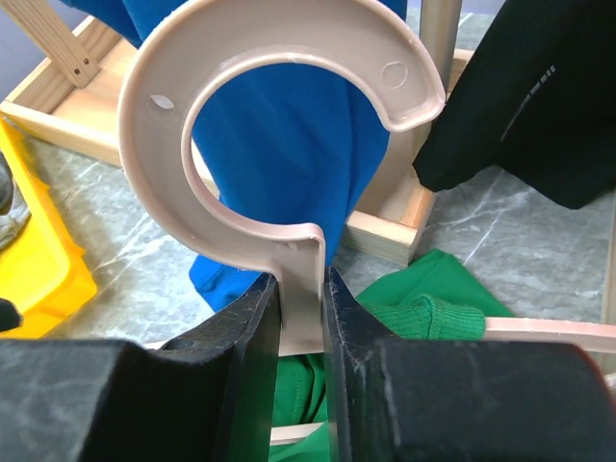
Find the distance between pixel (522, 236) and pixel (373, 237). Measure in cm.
roughly 14.4 centimeters
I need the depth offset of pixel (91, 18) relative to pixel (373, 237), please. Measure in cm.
roughly 23.8 centimeters
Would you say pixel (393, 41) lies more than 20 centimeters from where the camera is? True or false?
false
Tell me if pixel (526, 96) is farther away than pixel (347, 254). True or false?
false
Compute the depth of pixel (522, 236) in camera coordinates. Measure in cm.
roughly 35.0 centimeters
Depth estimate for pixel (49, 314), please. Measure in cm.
roughly 36.5 centimeters
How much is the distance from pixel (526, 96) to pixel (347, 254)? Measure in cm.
roughly 19.9 centimeters
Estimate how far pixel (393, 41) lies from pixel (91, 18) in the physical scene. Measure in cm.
roughly 66.0 centimeters
